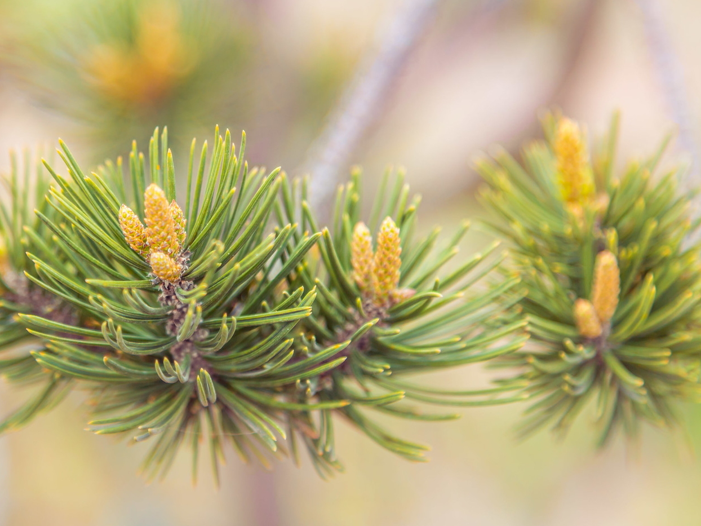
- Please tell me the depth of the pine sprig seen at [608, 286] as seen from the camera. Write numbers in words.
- two hundred one millimetres
